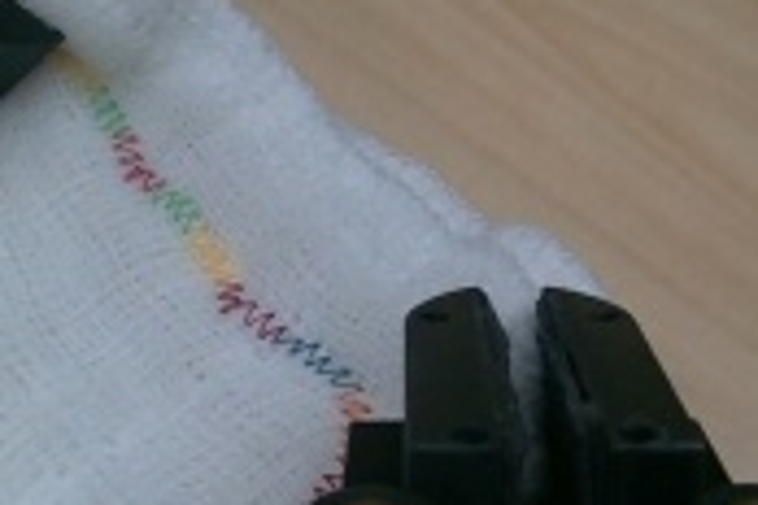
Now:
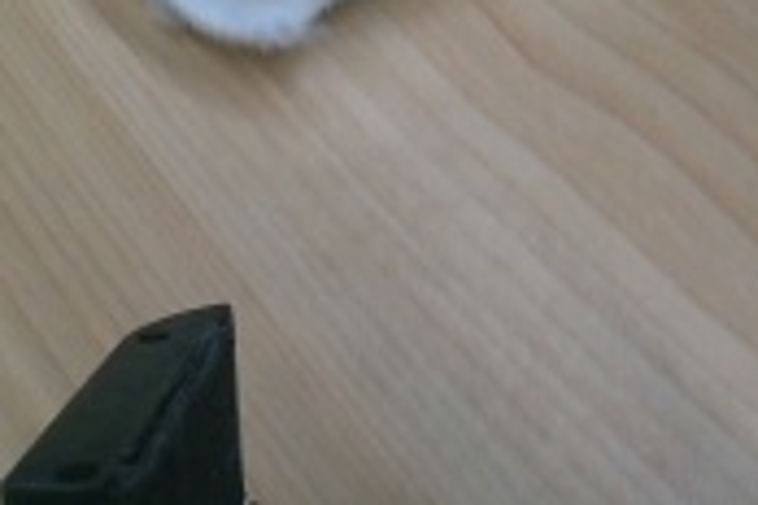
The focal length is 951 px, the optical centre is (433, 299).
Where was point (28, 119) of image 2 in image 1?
out of view
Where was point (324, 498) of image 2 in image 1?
out of view
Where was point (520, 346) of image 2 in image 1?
out of view
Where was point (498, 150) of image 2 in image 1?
out of view
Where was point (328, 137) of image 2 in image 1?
out of view
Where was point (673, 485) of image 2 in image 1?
out of view
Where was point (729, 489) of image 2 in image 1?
out of view
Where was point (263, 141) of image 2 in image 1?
out of view
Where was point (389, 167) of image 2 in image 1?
out of view
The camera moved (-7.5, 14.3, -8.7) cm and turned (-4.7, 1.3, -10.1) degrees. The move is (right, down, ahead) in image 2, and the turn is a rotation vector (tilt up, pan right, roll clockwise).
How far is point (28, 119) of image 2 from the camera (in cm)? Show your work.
Same point in image 1: out of view, so can't triangulate
Depth ≈ 15.5 cm
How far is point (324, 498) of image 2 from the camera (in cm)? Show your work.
Same point in image 1: out of view, so can't triangulate
Depth ≈ 13.9 cm
